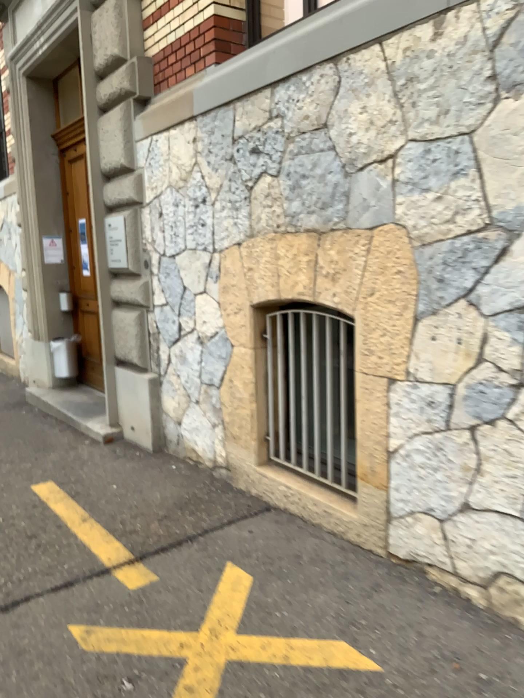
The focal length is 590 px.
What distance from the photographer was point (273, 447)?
3.62 m

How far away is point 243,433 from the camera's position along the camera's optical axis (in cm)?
370

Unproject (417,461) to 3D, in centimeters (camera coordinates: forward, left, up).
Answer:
(253, -67, -51)

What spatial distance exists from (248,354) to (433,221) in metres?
1.57

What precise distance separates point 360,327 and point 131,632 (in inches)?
63.4

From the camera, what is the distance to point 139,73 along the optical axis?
4.35 metres

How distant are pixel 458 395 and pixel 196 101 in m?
2.38

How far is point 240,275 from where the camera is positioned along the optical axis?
3.48m

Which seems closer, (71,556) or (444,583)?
(444,583)

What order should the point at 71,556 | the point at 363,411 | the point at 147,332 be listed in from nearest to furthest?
the point at 363,411, the point at 71,556, the point at 147,332

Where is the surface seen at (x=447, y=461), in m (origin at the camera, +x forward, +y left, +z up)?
(2.39, -0.76, -0.49)

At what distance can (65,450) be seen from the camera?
490cm

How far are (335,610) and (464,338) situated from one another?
1219 mm

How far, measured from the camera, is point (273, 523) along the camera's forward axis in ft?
10.7

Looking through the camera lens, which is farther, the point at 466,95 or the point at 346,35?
the point at 346,35

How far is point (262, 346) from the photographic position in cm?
351

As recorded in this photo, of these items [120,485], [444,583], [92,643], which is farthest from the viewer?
[120,485]

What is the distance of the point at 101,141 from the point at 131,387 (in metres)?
2.05

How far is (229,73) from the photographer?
3.32 metres

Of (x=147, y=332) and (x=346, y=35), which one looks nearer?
(x=346, y=35)

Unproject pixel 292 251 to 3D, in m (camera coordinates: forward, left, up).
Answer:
(3.08, -0.16, 0.47)

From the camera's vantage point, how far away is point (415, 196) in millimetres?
2400

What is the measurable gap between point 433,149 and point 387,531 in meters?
1.69
